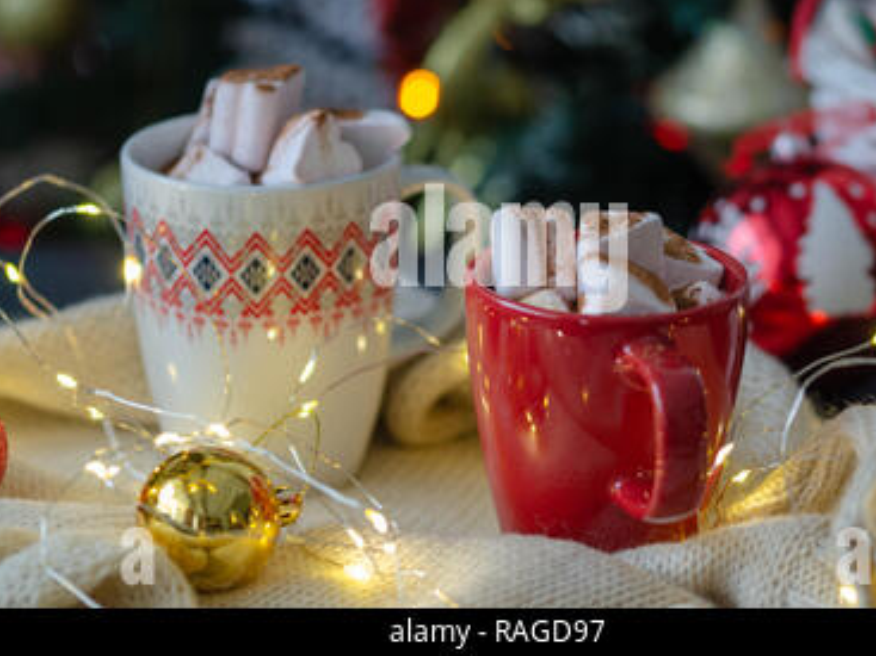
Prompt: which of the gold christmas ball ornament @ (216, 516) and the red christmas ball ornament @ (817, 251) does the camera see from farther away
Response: the red christmas ball ornament

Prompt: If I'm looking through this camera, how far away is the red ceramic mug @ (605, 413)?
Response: 604mm

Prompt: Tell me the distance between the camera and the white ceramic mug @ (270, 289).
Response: 663mm

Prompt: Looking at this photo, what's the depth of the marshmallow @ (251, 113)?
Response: 665mm

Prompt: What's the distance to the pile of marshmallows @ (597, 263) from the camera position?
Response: 598mm

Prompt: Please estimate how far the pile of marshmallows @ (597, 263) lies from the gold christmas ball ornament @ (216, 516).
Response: 135mm

